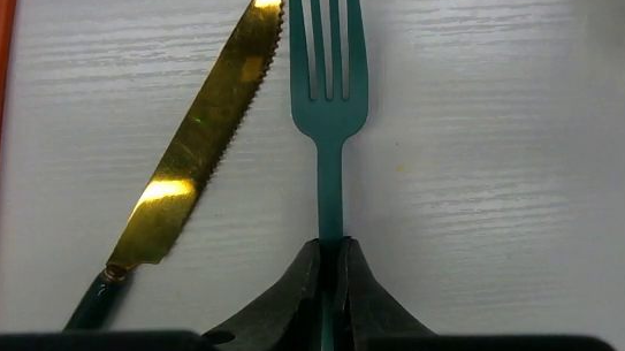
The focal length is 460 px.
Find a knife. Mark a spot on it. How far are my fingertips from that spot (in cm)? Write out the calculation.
Where the fingertips would meet: at (333, 252), depth ≈ 14.9 cm
Knife: at (159, 215), depth ≈ 15.2 cm
Forward = object depth − fingertip depth = 15.2 − 14.9 = 0.3 cm
Right of the fingertips ≈ -5.9 cm
Down from the fingertips ≈ -1.2 cm
Distance = √(forward² + right² + down²) = √(0.3² + (-5.9)² + (-1.2)²) = 6.0 cm
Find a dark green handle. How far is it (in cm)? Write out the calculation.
Pixel: (96, 305)
Edge pixels: (83, 297), (110, 313)
Apparent span = √((110 − 83)² + (313 − 297)²) = 31 px
Real span ≈ 1.1 cm
Depth = focal length × real span ÷ apparent span = 460 × 1.1 ÷ 31 = 16.3 cm
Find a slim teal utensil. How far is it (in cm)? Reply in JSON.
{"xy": [330, 115], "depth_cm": 13.5}
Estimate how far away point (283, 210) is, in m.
0.15
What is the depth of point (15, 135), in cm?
14.8
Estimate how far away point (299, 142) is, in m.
0.15
